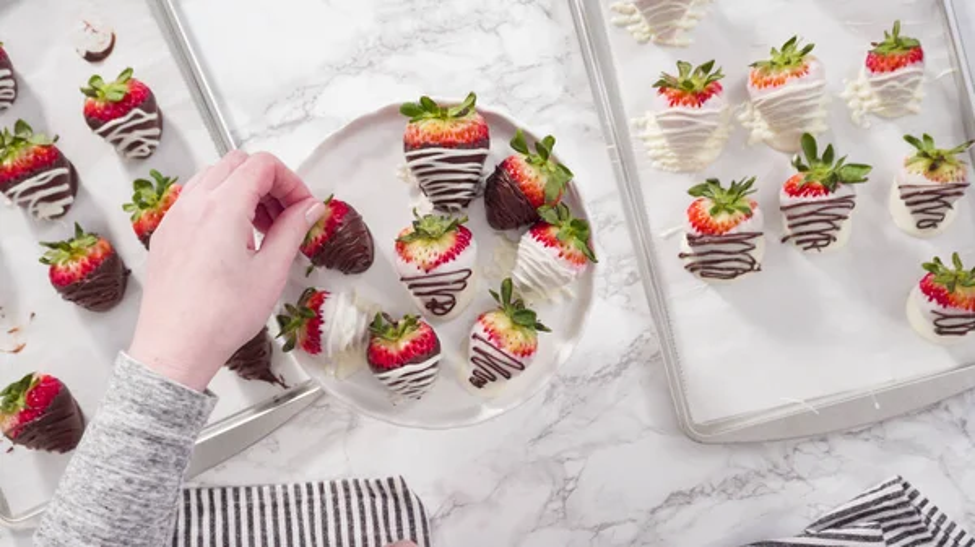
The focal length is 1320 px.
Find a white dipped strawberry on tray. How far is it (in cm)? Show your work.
Pixel: (819, 198)
Edge pixels: (810, 250), (831, 145)
Size in pixels = sqrt((831 - 810)^2 + (250 - 145)^2) = 107 px
Real size: about 5.1 cm
Distance = focal length * real size / size in pixels = 1320 * 5.1 / 107 = 62.9 cm
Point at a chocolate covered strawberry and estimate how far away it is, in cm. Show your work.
Pixel: (446, 150)
Edge pixels: (433, 99), (457, 210)
Size in pixels = sqrt((457 - 433)^2 + (210 - 99)^2) = 114 px
Real size: about 4.9 cm
Distance = focal length * real size / size in pixels = 1320 * 4.9 / 114 = 56.7 cm
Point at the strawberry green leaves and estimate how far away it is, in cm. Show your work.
Pixel: (437, 111)
Edge pixels: (400, 112), (475, 104)
Size in pixels = sqrt((475 - 400)^2 + (112 - 104)^2) = 75 px
Real size: about 3.2 cm
Distance = focal length * real size / size in pixels = 1320 * 3.2 / 75 = 56.3 cm
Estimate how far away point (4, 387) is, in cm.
62.8
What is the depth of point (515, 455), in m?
0.645
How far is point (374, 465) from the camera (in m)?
0.642
